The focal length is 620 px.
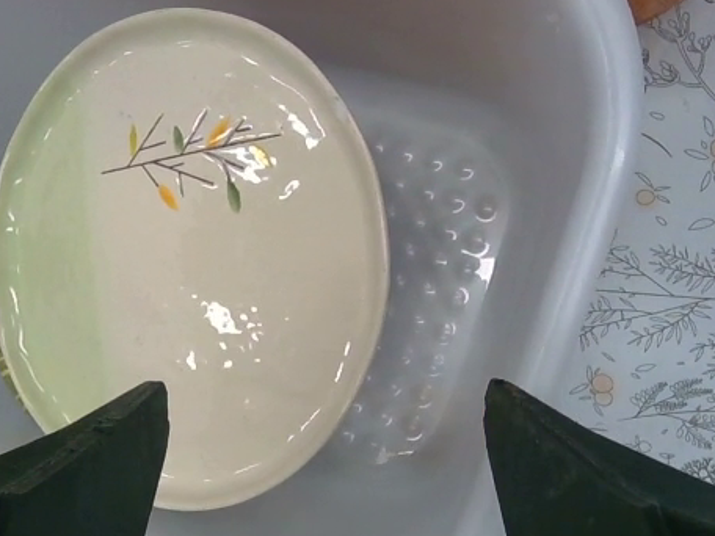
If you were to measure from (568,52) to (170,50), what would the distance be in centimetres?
16.2

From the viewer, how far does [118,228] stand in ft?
0.90

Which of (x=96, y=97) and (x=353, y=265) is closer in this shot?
(x=353, y=265)

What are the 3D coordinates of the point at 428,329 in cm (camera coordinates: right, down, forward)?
(3.9, 3.5, 34.3)

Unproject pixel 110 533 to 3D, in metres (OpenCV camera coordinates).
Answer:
(-0.044, 0.048, 0.105)

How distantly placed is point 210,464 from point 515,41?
20.1cm

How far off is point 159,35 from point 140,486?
0.21 m

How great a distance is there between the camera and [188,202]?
0.853 ft

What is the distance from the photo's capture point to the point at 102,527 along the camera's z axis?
0.10 meters

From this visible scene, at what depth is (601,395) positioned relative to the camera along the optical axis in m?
0.32

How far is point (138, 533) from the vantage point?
0.397ft

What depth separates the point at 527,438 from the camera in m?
0.12

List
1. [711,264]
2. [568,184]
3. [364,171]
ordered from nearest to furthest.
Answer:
1. [568,184]
2. [364,171]
3. [711,264]

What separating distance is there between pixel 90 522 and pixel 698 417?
297 mm

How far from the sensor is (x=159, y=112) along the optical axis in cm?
26.6

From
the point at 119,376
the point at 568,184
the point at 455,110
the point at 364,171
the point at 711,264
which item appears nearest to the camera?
the point at 568,184

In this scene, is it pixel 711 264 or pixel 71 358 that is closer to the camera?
pixel 71 358

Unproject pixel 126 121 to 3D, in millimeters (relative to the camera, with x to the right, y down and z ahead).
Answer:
(-102, -65, 273)

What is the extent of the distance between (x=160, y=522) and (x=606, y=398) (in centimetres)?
22.5

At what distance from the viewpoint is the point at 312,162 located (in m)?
0.24

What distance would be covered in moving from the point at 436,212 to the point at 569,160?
0.16 meters

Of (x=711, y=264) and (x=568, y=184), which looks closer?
(x=568, y=184)

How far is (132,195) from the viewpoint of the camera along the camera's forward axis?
272 mm
